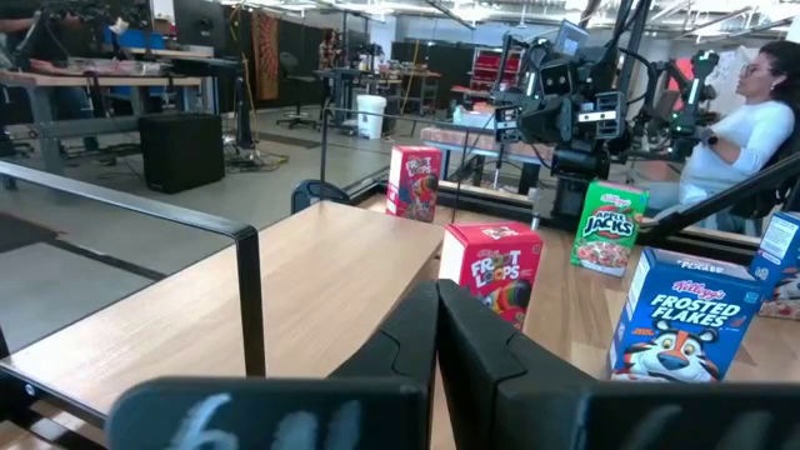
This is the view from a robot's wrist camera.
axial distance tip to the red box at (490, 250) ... 20 centimetres
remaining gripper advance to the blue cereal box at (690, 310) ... 16 centimetres
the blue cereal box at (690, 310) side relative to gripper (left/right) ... right
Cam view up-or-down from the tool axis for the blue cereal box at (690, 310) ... down
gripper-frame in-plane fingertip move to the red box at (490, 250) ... 6 centimetres to the right, 7 centimetres down
